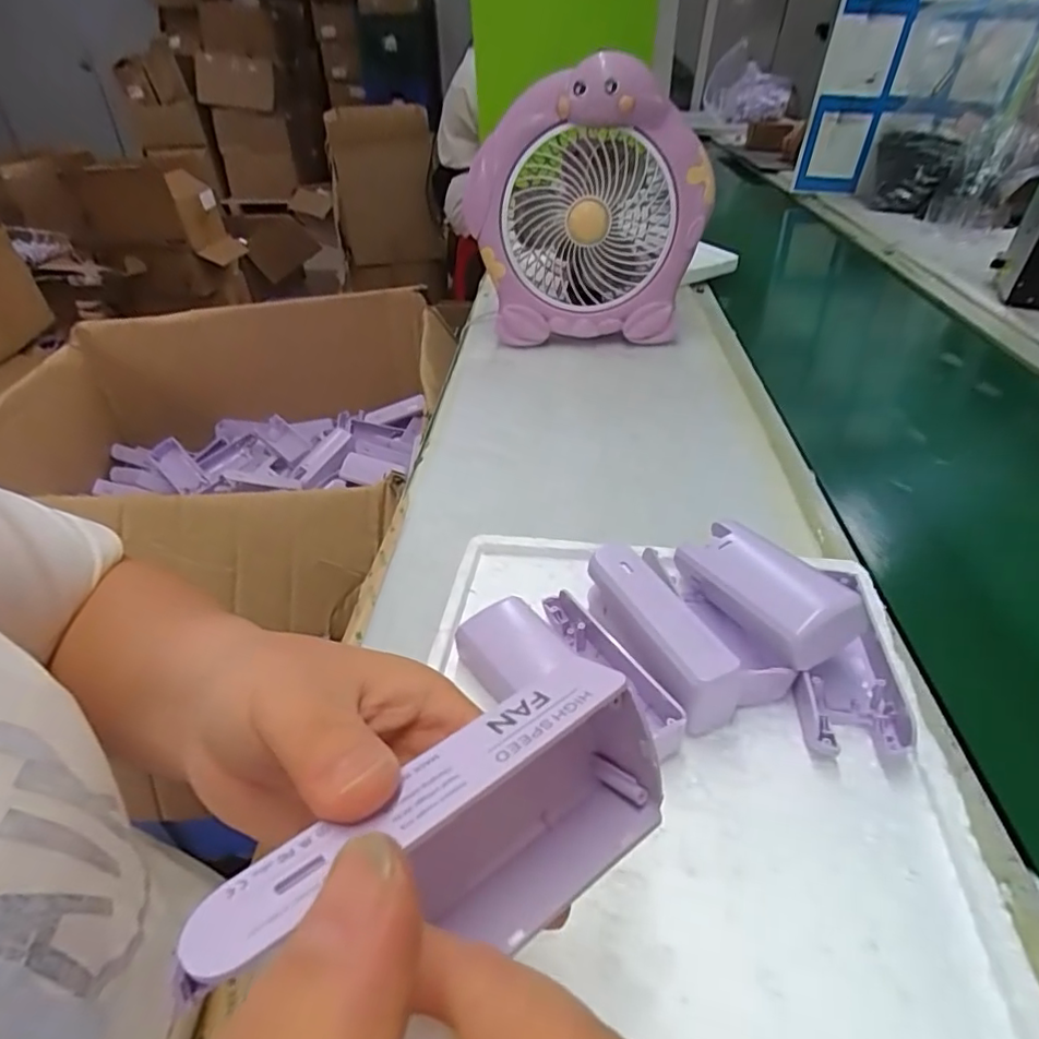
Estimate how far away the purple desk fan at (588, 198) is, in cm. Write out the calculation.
Endpoints: (599, 51), (599, 338)
Real size ≈ 32.4 cm
Size in pixels = 338 - 51 = 287 px
Focal length ≈ 620 px
Distance = focal length * real size / size in pixels = 620 * 32.4 / 287 = 70.0 cm
